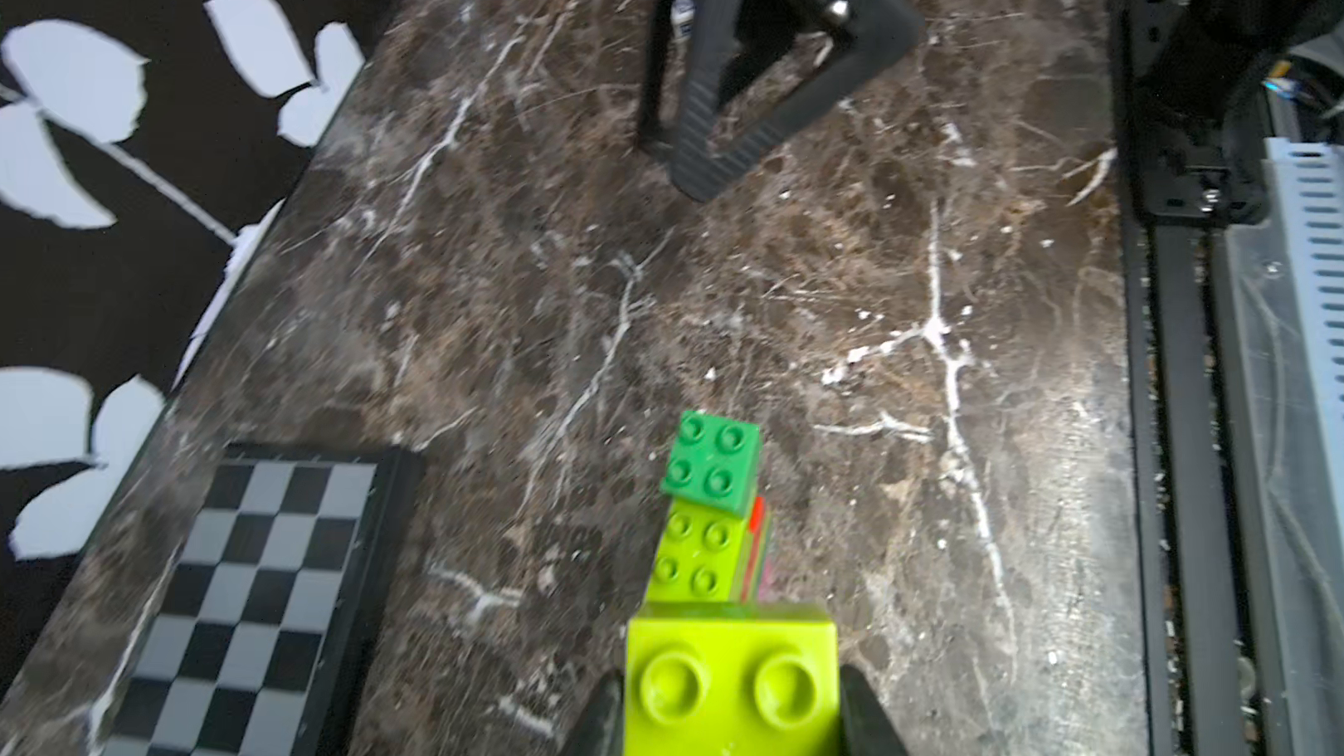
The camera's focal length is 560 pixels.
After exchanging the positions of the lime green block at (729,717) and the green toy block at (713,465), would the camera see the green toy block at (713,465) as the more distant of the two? no
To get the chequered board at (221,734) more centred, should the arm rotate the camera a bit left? yes
